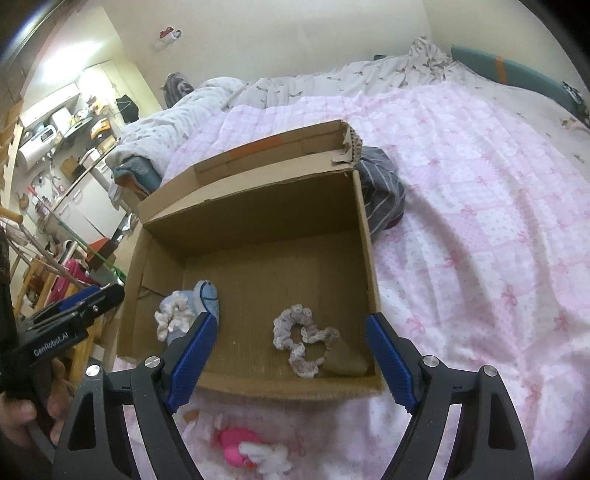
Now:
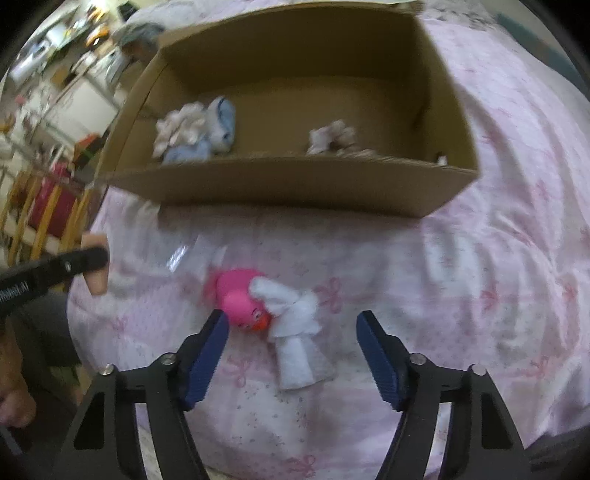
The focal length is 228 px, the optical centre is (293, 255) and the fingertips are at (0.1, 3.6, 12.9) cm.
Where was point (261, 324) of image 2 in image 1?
[250, 465]
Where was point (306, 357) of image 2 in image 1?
out of view
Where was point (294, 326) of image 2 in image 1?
[271, 467]
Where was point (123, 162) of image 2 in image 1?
[135, 344]
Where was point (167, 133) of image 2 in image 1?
[165, 323]
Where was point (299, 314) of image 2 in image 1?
[274, 461]
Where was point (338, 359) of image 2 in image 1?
out of view
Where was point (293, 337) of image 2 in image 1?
[272, 473]
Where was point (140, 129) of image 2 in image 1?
[142, 309]
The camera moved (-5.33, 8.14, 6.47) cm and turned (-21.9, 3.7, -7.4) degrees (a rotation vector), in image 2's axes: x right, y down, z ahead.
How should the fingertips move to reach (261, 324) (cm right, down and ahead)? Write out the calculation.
Match in image 1: (250, 465)
Lens distortion: too large to triangulate
Depth ≈ 13.8 cm
Right of the camera = (x - centre x) × depth / focal length = (261 - 293) × 13.8 / 228 = -1.9 cm
Down from the camera = (y - centre y) × depth / focal length = (324 - 255) × 13.8 / 228 = 4.2 cm
Offset = (right, down, depth) - fingertips = (-1.9, 4.2, 13.8) - (0.1, 3.6, 12.9) = (-2.0, 0.6, 0.9) cm
Would the fingertips close on that exact spot? maybe
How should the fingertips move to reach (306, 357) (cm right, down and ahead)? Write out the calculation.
Match in image 1: out of view, so can't triangulate
Depth ≈ 13.5 cm
Right of the camera ≈ 0.8 cm
Down from the camera ≈ 6.5 cm
Offset = (right, down, depth) - fingertips = (0.8, 6.5, 13.5) - (0.1, 3.6, 12.9) = (0.7, 2.9, 0.6) cm
Would the fingertips close on that exact spot? no
